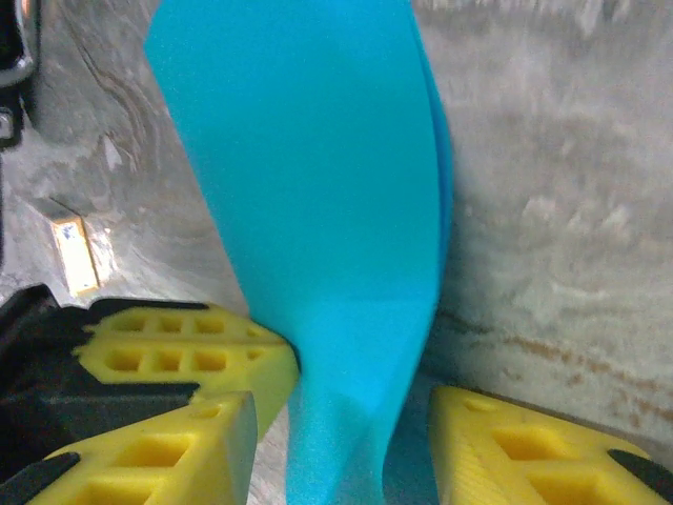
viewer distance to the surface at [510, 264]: 79 mm
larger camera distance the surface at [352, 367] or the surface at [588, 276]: the surface at [352, 367]
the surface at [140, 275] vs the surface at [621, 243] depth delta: 172 mm
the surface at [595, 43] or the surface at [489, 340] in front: the surface at [595, 43]
